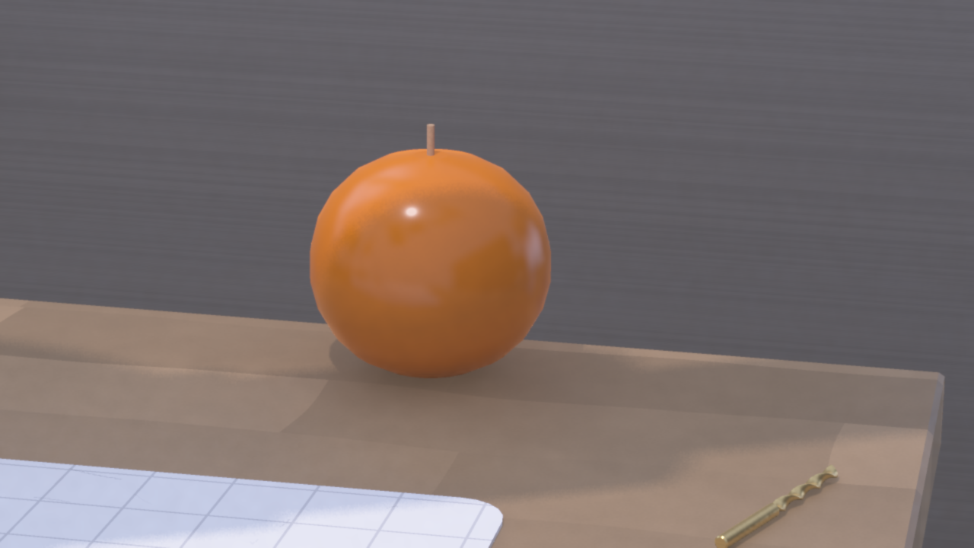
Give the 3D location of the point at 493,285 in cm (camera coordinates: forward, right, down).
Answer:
(85.6, 0.2, 0.4)

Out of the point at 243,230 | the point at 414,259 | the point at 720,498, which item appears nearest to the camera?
the point at 720,498

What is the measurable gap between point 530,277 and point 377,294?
0.05 meters

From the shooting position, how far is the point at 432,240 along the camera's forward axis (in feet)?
2.79

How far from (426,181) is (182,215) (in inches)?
11.32

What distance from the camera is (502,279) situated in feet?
2.81

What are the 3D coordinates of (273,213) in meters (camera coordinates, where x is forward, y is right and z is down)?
(1.117, -0.090, -0.026)

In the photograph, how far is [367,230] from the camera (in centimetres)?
85.6

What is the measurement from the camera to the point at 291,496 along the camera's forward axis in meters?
0.78

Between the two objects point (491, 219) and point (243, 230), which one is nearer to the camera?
point (491, 219)

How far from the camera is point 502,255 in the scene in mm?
857

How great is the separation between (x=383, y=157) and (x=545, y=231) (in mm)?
59

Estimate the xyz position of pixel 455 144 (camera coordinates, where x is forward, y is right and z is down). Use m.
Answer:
(1.090, -0.013, -0.053)

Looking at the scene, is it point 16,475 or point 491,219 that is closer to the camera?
point 16,475

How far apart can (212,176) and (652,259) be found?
7.48 inches

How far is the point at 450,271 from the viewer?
33.47 inches

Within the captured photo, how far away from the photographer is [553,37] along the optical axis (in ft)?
3.50

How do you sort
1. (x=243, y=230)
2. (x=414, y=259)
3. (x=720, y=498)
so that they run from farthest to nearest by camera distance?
(x=243, y=230) > (x=414, y=259) > (x=720, y=498)

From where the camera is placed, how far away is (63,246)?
114.3 cm

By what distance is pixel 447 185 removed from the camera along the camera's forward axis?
860mm

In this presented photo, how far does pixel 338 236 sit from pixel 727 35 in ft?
0.82

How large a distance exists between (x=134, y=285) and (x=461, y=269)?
32.4 cm
